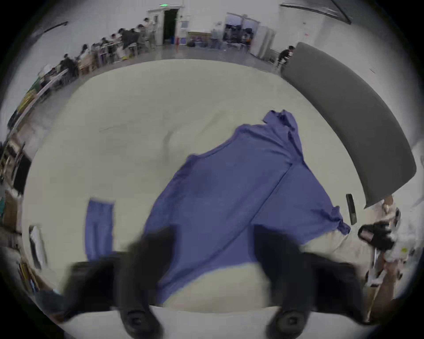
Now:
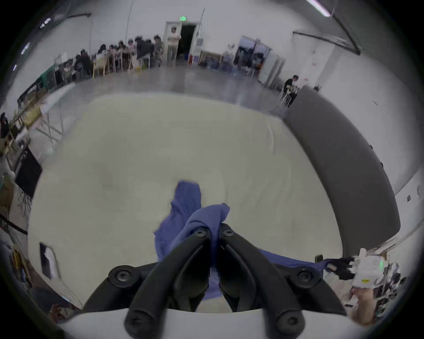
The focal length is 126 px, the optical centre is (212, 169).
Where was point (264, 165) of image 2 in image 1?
[277, 106]
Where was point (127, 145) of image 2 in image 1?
[124, 98]
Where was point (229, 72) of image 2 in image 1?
[219, 49]
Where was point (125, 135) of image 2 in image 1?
[122, 92]
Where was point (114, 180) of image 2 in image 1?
[109, 128]
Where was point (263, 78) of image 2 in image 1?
[254, 50]
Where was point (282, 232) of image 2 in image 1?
[316, 168]
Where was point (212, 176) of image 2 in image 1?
[226, 110]
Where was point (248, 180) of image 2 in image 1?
[265, 115]
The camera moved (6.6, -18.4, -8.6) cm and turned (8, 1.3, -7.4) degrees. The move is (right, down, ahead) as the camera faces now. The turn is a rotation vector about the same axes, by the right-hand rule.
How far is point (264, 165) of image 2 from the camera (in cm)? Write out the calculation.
In image 1: (277, 106)
Lens distortion: too large to triangulate
Depth by eye: about 68.1 cm
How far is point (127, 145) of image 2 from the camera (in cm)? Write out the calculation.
In image 1: (124, 98)
Lens distortion: too large to triangulate
Depth by eye: about 53.1 cm
